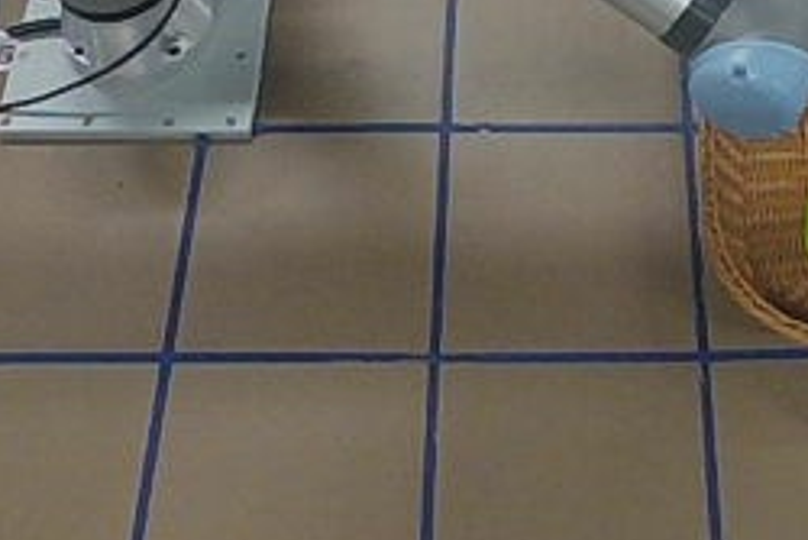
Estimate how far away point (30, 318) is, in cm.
108.4
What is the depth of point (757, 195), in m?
1.12
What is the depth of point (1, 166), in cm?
116.1
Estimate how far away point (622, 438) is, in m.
1.03
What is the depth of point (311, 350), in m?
1.07
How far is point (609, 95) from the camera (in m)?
1.20
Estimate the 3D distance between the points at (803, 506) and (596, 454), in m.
0.18
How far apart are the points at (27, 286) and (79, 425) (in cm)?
15.1
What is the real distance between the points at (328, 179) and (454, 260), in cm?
15.3
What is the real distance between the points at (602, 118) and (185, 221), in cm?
41.5
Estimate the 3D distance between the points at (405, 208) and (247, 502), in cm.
30.4
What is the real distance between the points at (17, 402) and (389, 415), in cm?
32.7
